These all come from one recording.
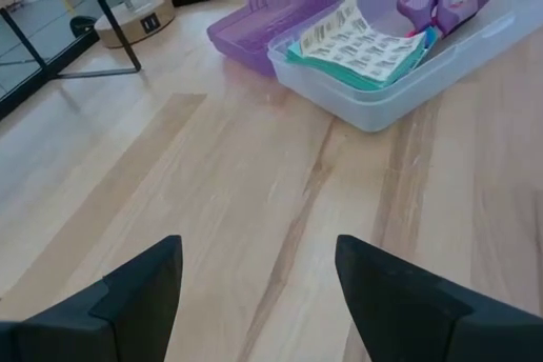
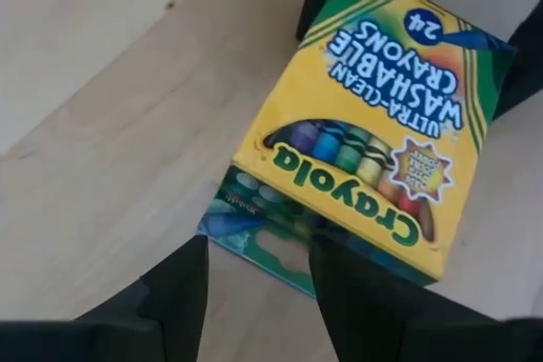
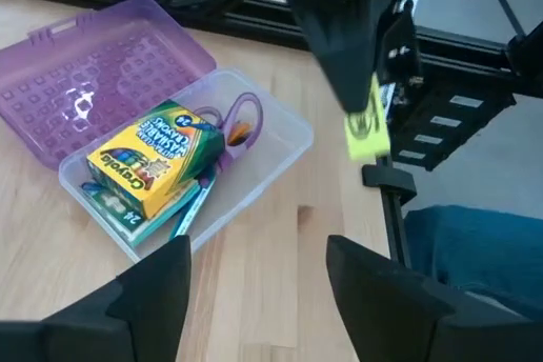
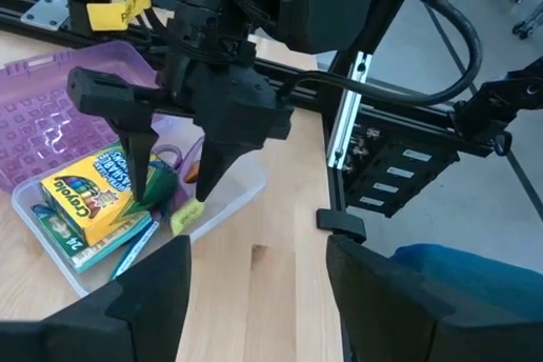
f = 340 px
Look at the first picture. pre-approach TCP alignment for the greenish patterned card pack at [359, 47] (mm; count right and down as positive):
(87, -71)
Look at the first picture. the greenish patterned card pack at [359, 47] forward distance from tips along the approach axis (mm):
181
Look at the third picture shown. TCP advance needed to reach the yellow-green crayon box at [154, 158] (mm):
182
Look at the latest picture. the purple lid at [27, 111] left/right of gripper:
left
